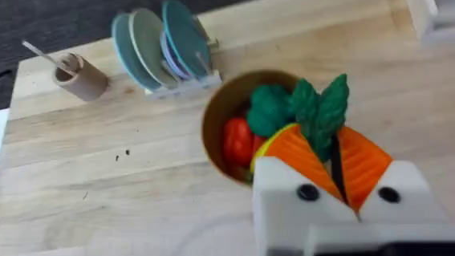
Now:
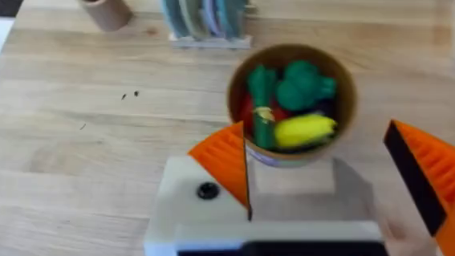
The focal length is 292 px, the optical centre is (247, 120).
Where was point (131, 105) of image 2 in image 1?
[124, 164]
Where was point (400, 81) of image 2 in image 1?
[370, 74]
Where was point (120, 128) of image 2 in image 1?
[119, 188]
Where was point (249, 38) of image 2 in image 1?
[217, 72]
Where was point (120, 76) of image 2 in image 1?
[109, 139]
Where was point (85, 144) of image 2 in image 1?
[90, 213]
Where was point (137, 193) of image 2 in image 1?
[146, 248]
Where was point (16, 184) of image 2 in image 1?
out of view
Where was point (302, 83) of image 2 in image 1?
[266, 107]
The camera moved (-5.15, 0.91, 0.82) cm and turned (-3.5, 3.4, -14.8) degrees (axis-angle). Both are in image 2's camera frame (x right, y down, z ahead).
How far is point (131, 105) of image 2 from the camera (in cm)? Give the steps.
Match in image 1: (124, 164)
Lens distortion: small
Corrected for the turn = (124, 164) rotated by (3.5, -3.4, 14.8) degrees = (99, 111)
Shift in x = 99 - 131 = -32 px
Pixels from centre = 99 - 247 = -148 px
Depth = (focal length * move right - pixels from centre * move ahead) / shift = (292 * (-5.15) - (-148) * 0.82) / (-32) = (-1503.8 - (-121.36)) / (-32) = -1382.44 / (-32) = 43.2 cm
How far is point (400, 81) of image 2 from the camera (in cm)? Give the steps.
Match in image 1: (370, 74)
Lens distortion: small
Corrected for the turn = (370, 74) rotated by (3.5, -3.4, 14.8) degrees = (361, 87)
Shift in x = 361 - 400 = -39 px
Pixels from centre = 361 - 247 = 114 px
Depth = (focal length * move right - pixels from centre * move ahead) / shift = (292 * (-5.15) - 114 * 0.82) / (-39) = (-1503.8 - 93.48) / (-39) = -1597.28 / (-39) = 41.0 cm
